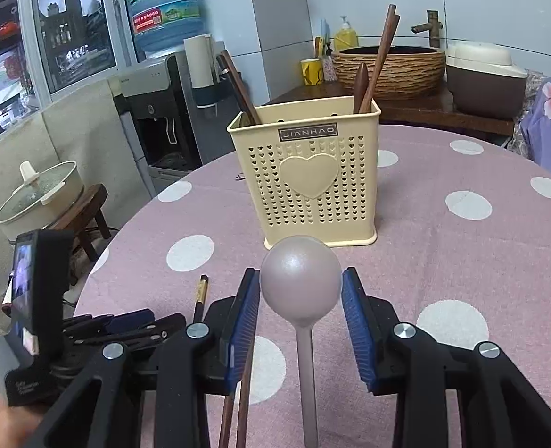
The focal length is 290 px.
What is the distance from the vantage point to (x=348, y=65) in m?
0.740

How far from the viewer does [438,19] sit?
0.722 m

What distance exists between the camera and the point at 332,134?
0.245 metres

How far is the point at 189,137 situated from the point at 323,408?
2.964ft

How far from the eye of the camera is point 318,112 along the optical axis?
296mm

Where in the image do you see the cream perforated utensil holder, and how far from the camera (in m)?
(305, 181), 0.280 m

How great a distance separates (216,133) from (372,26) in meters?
0.769

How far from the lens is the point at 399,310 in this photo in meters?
0.244

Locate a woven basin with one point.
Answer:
(390, 70)

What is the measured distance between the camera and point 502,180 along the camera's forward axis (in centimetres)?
35.3

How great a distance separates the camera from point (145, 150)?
3.489 feet

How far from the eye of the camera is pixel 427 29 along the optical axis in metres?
0.752

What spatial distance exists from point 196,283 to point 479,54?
73.9 cm

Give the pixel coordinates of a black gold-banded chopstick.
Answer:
[201, 292]

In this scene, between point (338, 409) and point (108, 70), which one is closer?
point (338, 409)

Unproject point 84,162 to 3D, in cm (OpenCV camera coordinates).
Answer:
(-71.6, -21.0, 88.7)

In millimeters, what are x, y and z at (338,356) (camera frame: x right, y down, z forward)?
(51, 113, 224)

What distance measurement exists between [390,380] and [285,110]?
289 mm

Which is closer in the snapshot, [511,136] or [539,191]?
[539,191]

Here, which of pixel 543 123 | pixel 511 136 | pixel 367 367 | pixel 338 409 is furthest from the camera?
pixel 511 136

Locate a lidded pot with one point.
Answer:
(41, 195)

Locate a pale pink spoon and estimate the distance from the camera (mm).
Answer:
(301, 275), 123 mm
